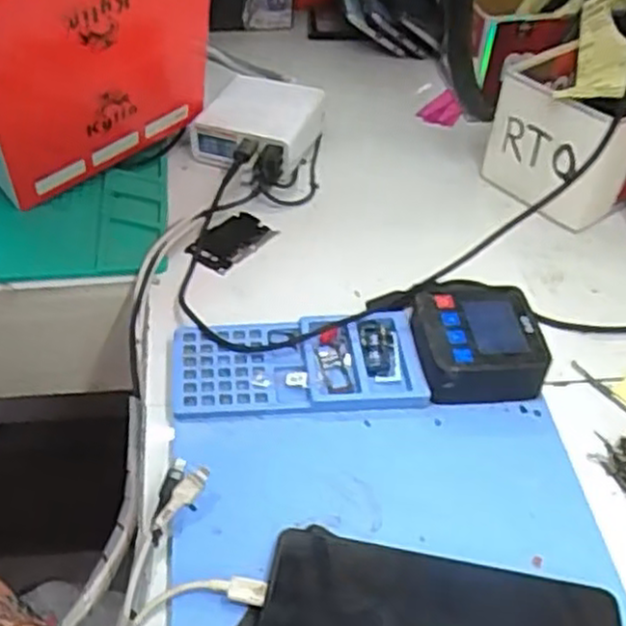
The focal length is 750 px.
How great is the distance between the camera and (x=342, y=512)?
1.290 ft

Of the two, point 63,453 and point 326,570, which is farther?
point 63,453

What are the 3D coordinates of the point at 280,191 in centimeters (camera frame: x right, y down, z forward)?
(-2.7, -9.3, 58.6)

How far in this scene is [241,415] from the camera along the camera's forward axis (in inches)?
16.98

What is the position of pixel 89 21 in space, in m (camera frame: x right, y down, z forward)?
(-0.142, -0.183, 0.469)

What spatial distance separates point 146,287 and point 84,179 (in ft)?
0.44

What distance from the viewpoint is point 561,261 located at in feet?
1.83

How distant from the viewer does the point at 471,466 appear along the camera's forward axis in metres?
0.42

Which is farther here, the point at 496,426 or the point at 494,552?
the point at 496,426

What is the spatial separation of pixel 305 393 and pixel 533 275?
0.20 meters

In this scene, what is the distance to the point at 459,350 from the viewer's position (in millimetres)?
438

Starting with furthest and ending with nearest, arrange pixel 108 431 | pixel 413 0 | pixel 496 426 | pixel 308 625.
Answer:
pixel 108 431
pixel 413 0
pixel 496 426
pixel 308 625

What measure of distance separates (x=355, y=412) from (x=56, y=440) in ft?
3.26

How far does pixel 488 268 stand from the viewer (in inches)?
20.86

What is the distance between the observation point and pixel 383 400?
0.44 metres

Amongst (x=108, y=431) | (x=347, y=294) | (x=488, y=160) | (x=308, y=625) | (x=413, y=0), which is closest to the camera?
(x=308, y=625)

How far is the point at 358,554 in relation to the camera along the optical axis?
0.37 metres

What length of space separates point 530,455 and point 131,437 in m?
0.23

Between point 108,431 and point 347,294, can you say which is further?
point 108,431

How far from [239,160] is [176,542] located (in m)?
0.32

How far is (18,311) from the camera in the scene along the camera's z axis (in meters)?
0.52

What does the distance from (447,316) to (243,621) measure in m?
0.21

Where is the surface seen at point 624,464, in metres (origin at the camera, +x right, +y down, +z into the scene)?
(0.166, 0.083, 0.418)
